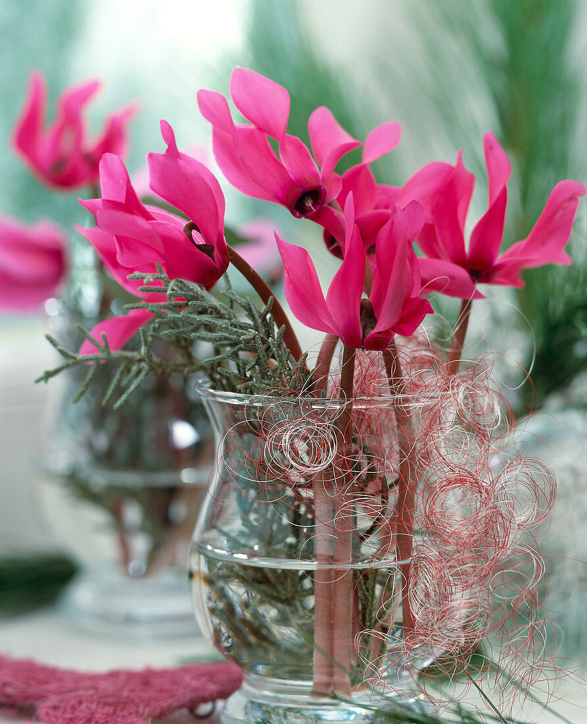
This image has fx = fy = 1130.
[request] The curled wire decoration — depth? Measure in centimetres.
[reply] It's 32.2 centimetres away.
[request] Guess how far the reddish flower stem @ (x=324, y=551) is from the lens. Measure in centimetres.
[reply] Around 30.4 centimetres.
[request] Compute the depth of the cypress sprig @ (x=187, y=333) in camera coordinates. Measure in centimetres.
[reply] The cypress sprig @ (x=187, y=333) sits about 31.3 centimetres away.
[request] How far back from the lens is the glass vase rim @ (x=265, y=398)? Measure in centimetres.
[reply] The glass vase rim @ (x=265, y=398) sits about 30.3 centimetres away.
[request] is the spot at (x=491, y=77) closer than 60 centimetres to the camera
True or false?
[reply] true
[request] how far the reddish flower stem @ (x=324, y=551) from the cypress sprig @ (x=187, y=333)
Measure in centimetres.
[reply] I'd say 7.0 centimetres.
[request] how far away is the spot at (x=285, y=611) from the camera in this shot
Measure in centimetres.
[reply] Roughly 31.3 centimetres from the viewpoint.
